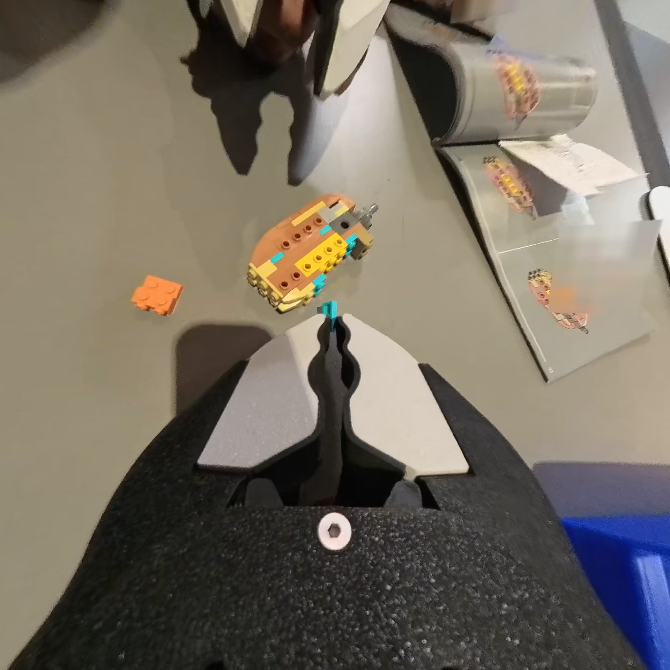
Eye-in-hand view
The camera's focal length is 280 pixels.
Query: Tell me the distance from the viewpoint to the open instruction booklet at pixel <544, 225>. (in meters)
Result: 0.222 m
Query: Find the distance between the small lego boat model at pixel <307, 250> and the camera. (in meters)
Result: 0.150 m
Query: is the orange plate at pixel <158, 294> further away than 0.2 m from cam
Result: No
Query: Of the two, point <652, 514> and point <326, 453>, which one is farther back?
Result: Point <652, 514>
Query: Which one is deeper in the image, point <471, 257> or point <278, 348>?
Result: Point <471, 257>
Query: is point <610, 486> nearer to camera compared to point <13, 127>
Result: No
